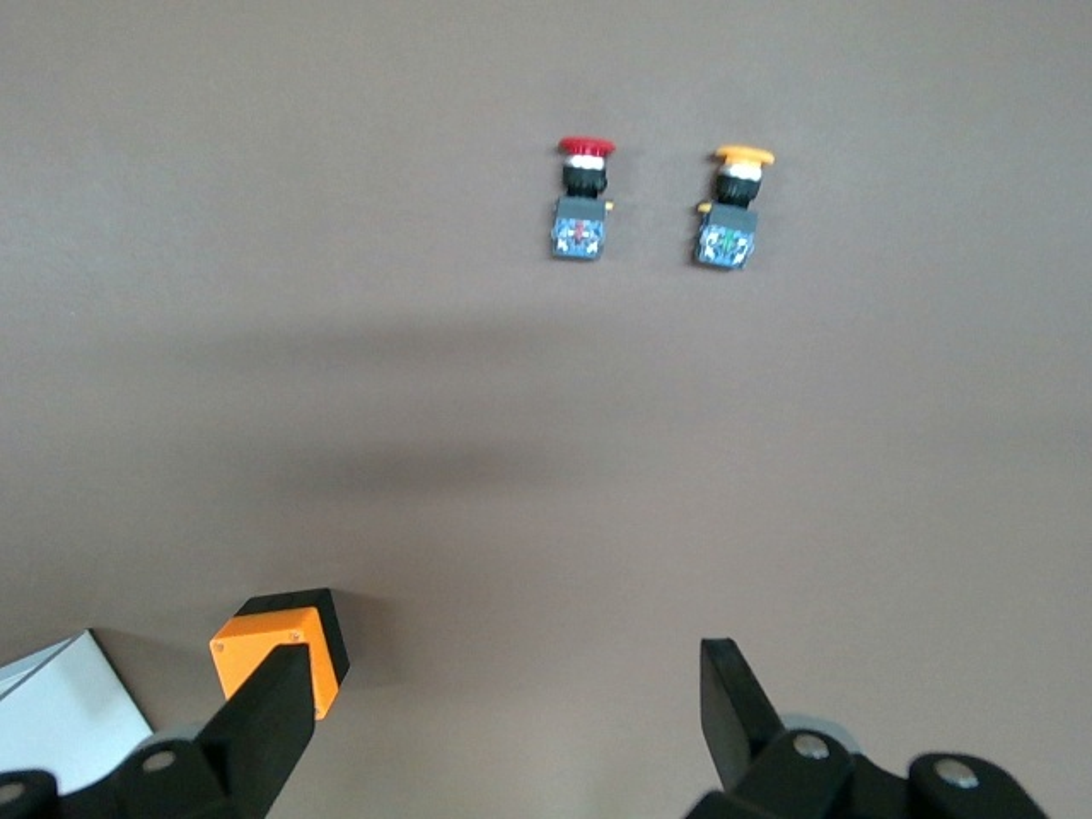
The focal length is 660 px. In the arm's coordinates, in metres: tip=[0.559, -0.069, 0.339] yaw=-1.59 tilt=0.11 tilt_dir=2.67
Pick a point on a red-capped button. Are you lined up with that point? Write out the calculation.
Red-capped button: pixel (582, 145)
Spot straight below the gripper: (551, 396)
Error right in the image ≈ 0.024 m
Error up in the image ≈ 0.172 m
Image right, in the arm's axes = (cos(yaw), sin(yaw)) = (cos(-1.59), sin(-1.59)) = (-0.019, -1.000)
Image up, in the arm's axes = (-sin(yaw), cos(yaw)) = (1.000, -0.019)
Move = error right · image right + error up · image up = 0.024 · (-0.019, -1.000) + 0.172 · (1.000, -0.019) = (0.172, -0.027) m
Goal = tip + move = (0.559, -0.069) + (0.172, -0.027) = (0.731, -0.096) m
Length of the move = √(0.172² + (-0.027)²) = 0.174 m
Lined up (within 0.02 m)? 0.174 ≥ 0.02, so no
